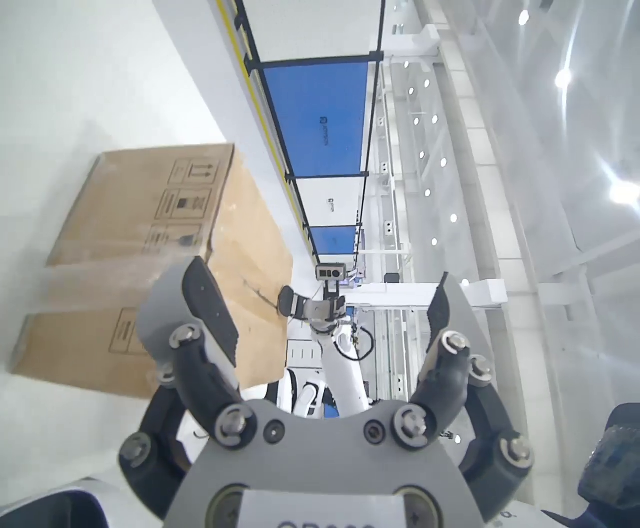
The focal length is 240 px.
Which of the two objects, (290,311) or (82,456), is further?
(290,311)

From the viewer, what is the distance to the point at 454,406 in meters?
0.064

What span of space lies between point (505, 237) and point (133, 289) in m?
7.284

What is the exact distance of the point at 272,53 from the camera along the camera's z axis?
194.0 centimetres

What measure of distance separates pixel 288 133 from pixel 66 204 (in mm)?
2861

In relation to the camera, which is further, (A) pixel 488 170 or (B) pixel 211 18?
(A) pixel 488 170

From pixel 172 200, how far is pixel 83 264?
0.095 m

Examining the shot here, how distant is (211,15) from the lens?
146.4cm

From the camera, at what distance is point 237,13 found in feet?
5.649

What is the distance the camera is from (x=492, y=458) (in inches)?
2.38

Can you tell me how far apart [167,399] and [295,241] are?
158.59 inches

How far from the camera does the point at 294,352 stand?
3276 millimetres

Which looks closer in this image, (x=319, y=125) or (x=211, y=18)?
(x=211, y=18)

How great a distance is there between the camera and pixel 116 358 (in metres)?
0.167

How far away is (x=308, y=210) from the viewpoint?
410.0 cm

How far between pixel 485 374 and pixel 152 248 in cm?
24.1

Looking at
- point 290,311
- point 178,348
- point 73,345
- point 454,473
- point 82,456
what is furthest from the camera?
point 290,311

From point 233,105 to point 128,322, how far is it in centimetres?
219.6

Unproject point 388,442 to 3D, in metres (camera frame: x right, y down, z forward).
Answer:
(0.015, 0.045, 0.058)

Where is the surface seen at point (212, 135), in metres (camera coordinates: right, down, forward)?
(-0.238, -0.268, 0.485)

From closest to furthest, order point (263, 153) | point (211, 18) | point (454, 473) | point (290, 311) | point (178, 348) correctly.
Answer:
point (454, 473), point (178, 348), point (290, 311), point (211, 18), point (263, 153)

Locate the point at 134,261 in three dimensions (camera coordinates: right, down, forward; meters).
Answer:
(-0.164, -0.002, 0.196)

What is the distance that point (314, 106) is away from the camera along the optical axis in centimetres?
238.0
